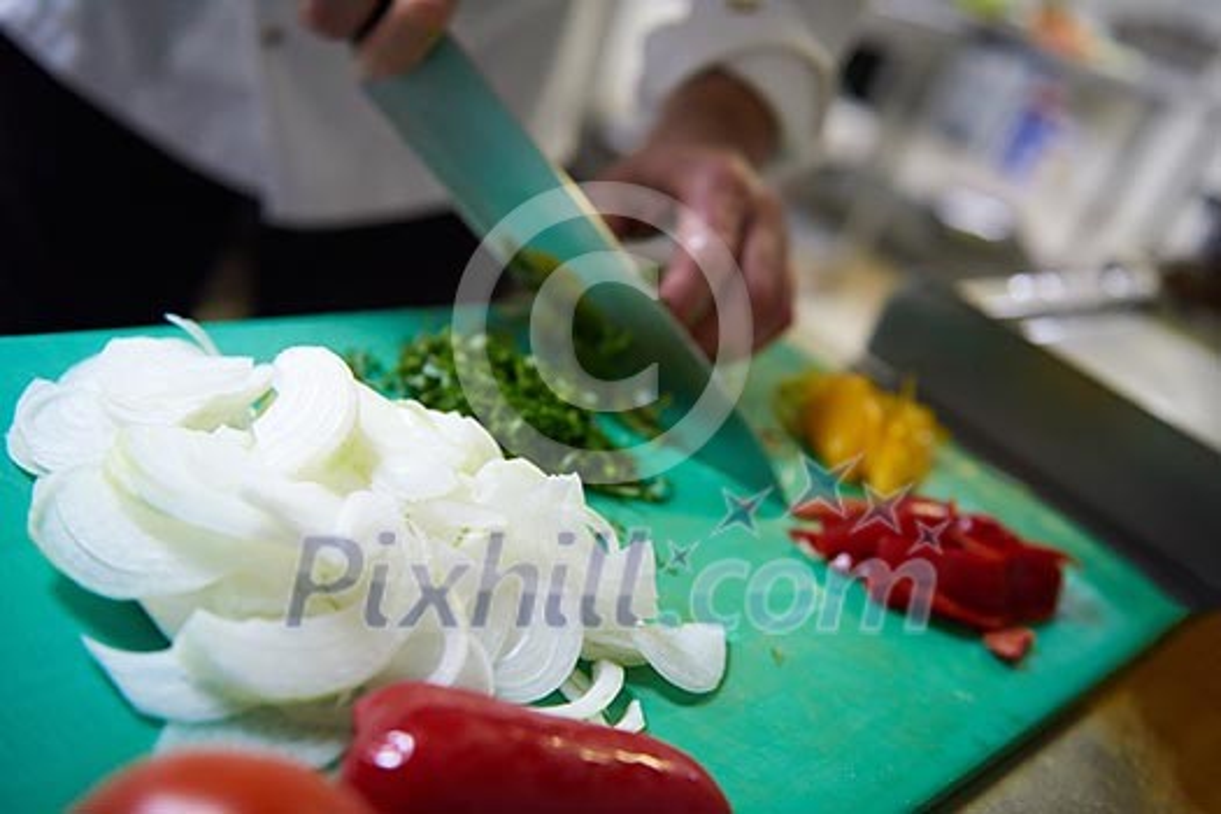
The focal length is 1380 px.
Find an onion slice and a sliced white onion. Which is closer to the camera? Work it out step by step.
Onion slice: pixel (287, 654), depth ≈ 38.1 cm
Sliced white onion: pixel (350, 480), depth ≈ 43.6 cm
Depths: 38.1 < 43.6
Closer: onion slice
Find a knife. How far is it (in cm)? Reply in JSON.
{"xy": [612, 284], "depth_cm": 57.0}
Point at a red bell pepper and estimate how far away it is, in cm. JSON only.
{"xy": [954, 554], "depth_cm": 52.6}
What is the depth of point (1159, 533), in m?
0.626
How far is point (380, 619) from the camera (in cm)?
39.8
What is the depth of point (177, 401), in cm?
43.9
